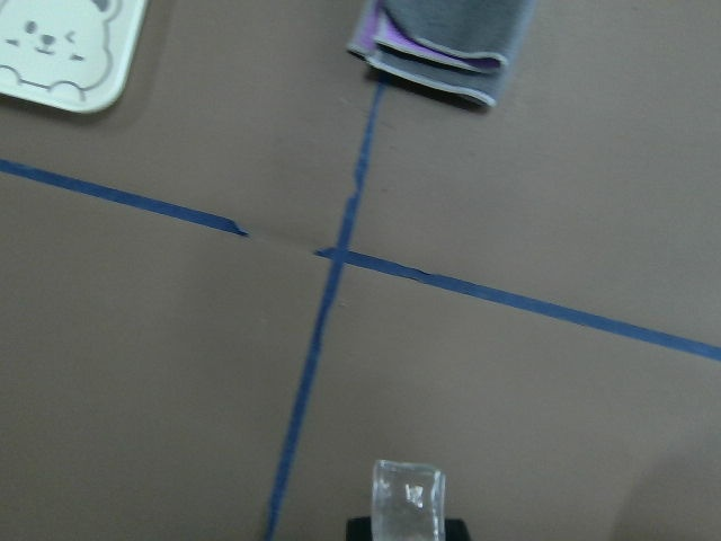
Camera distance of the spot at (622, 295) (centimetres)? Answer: It's 39.2 cm away.
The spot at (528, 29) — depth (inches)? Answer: That's 15.8 in.
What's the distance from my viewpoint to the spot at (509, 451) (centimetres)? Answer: Depth: 39.0 cm.
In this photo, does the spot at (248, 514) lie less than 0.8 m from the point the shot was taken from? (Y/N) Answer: Y
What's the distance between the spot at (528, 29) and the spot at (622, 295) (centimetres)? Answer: ~21.6 cm
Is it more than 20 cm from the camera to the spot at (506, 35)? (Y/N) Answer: Y
